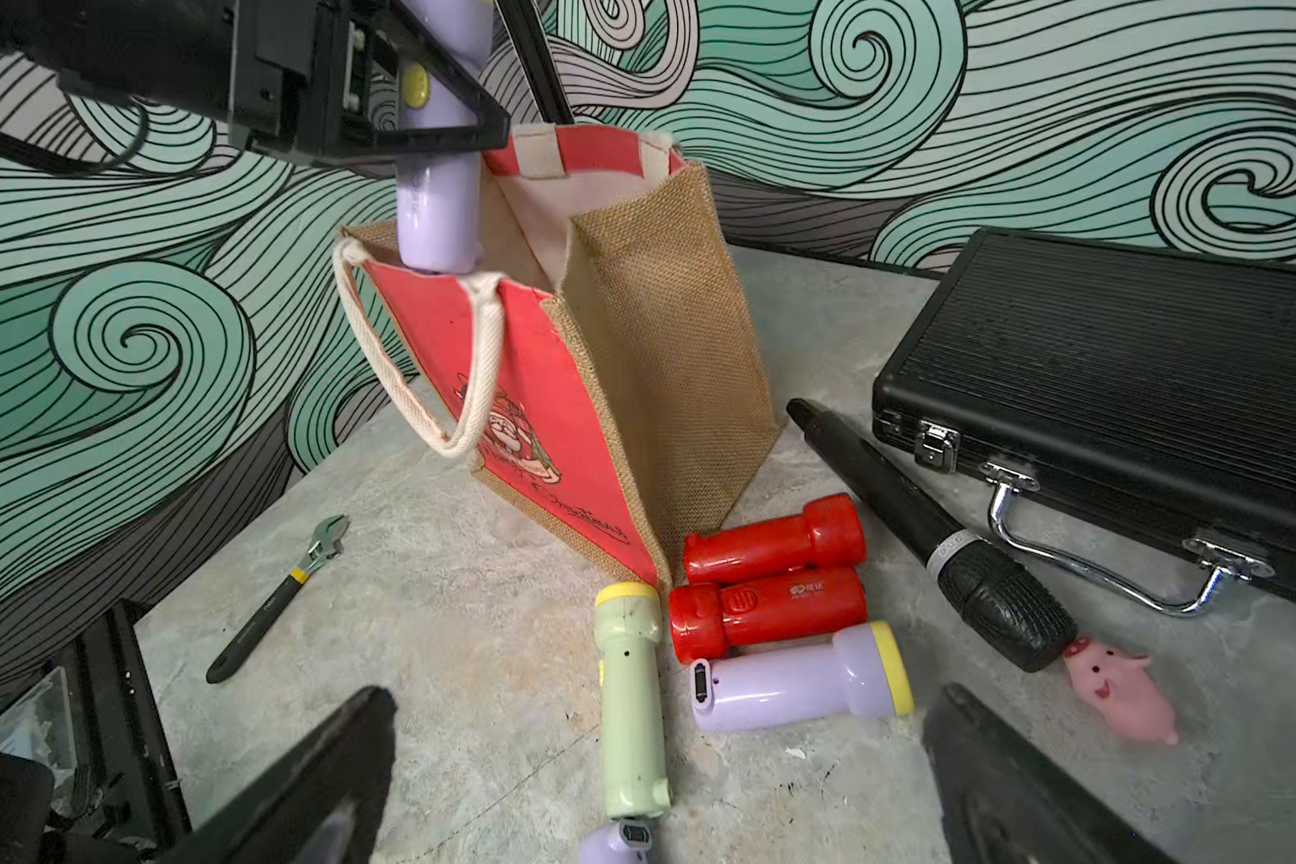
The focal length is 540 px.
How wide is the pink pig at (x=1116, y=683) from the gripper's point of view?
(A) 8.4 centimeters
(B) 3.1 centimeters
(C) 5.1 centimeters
(B)
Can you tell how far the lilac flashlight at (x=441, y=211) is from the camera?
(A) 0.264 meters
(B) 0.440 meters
(A)
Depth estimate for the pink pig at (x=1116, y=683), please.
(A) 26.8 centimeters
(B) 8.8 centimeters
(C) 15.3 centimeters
(A)
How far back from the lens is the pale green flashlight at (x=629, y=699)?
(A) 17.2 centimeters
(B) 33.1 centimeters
(B)
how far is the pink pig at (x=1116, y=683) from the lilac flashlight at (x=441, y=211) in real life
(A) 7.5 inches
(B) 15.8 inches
(B)
